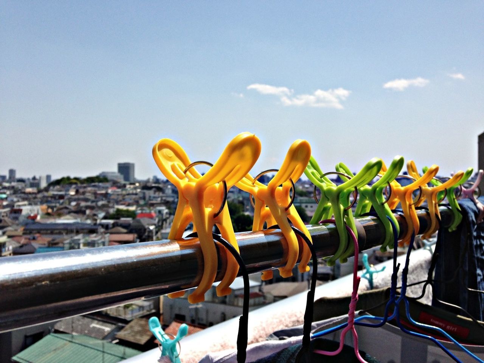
Depth to the turquoise clothespin near (369, 271), please.

0.941 m

How long is the clothing label in reality?

0.065 m

I'm curious how wide the turquoise clothespin near (369, 271) is.

0.042 m

